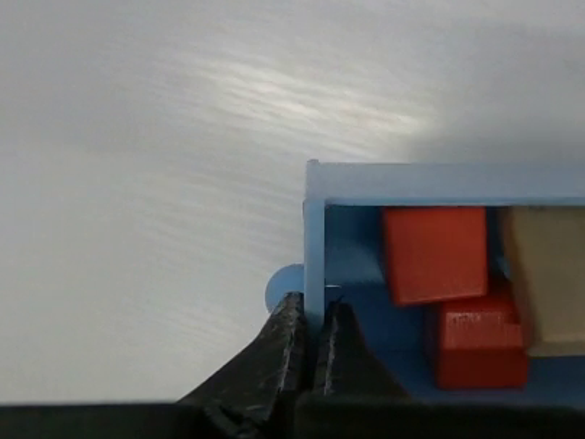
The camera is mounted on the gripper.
Input: Quick one: depth of the spot at pixel (161,335), in cm? Roughly is fine.
Output: It's 26 centimetres away.
Input: In terms of distance from the camera, does the light-blue tray at (313,222) exceed the spot at pixel (74,300)? Reply YES or NO.
Output: NO.
Input: I'm checking: the spot at pixel (148,161) further than 10 centimetres from the camera? Reply YES or NO.
Output: YES.
Input: What distance is there between the light-blue tray at (313,222) and the spot at pixel (74,300), in cm? Roughly is fine.
Output: approx 19 centimetres
Input: Do you think the spot at pixel (575,31) or the spot at pixel (249,25) is closer to the camera?
Output: Going with the spot at pixel (575,31).
Input: What depth does the camera see the spot at pixel (174,362) at, in cm? Roughly is fine.
Output: Close to 26 centimetres.
Input: Looking at this photo, what's the depth of the spot at pixel (87,273), in cm? Roughly is fine.
Output: The depth is 27 centimetres.
Input: Find the real distance, not the image one, between the spot at pixel (161,335) and the spot at pixel (249,25). Report lengths in cm. Roughly is fine.
Output: Estimated: 14 centimetres.
